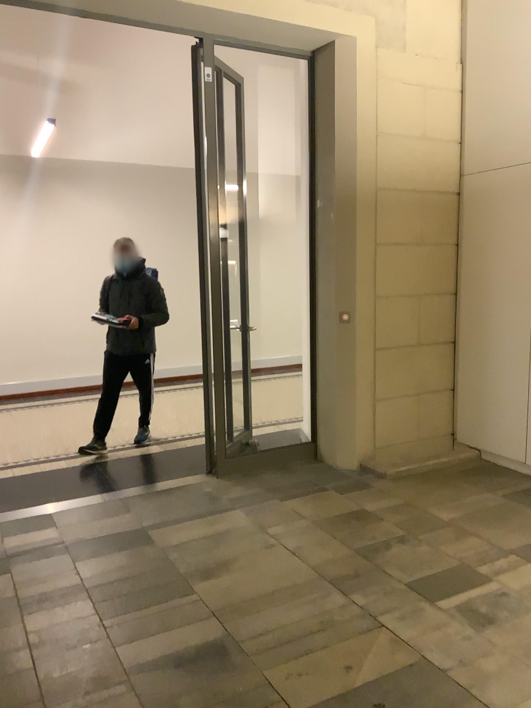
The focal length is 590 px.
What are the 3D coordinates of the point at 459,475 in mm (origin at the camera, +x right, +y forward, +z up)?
(1436, 4344, -955)

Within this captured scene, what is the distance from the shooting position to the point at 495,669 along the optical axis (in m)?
2.25

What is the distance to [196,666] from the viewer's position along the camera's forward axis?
2289 mm

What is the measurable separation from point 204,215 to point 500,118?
7.36 feet

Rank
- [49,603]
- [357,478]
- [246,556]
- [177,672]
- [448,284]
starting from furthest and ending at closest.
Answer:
[448,284] → [357,478] → [246,556] → [49,603] → [177,672]

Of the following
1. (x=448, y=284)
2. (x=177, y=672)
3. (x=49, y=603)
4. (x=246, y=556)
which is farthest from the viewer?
(x=448, y=284)

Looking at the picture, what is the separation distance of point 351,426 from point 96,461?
202cm

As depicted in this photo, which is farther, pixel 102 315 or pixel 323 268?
pixel 102 315

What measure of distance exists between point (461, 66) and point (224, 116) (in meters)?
1.89

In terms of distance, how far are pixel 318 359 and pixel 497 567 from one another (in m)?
2.11

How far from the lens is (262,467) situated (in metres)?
4.56

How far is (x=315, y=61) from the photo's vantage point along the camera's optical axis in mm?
4332

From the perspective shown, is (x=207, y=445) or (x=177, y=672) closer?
(x=177, y=672)

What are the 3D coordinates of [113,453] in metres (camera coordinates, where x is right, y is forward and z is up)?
(-1.23, 4.80, -0.88)

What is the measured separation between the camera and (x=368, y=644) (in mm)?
2402

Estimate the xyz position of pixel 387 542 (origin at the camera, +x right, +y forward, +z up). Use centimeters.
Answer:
(69, 329, -109)

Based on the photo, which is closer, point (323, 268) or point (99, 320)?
point (323, 268)

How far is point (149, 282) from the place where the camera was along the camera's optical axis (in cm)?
496

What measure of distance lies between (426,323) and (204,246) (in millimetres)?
1871

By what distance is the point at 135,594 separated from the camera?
2799 millimetres

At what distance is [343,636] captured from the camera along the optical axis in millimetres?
2461

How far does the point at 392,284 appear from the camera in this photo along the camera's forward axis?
178 inches

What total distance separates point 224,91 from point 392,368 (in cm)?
255
